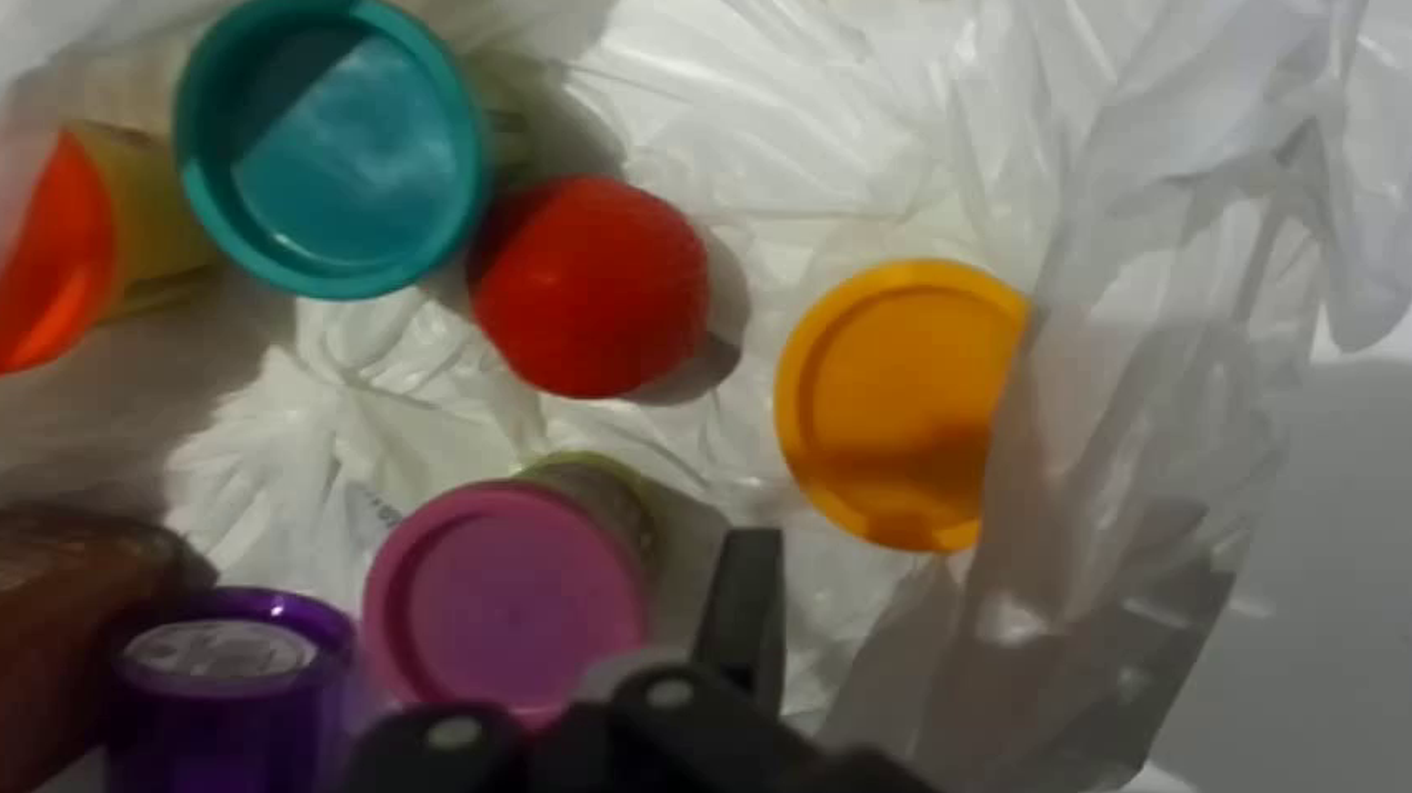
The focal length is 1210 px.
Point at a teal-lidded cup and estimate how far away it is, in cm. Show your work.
Position in the image: (330, 134)
Edge pixels: (194, 210), (463, 75)
Span in the image = sqrt((463 - 194)^2 + (210 - 75)^2) = 301 px
Physical span: about 5.1 cm
Distance = focal length * physical span / span in the image = 1210 * 5.1 / 301 = 20.5 cm
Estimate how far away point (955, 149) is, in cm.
24.3
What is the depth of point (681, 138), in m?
0.247
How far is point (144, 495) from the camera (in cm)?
26.6
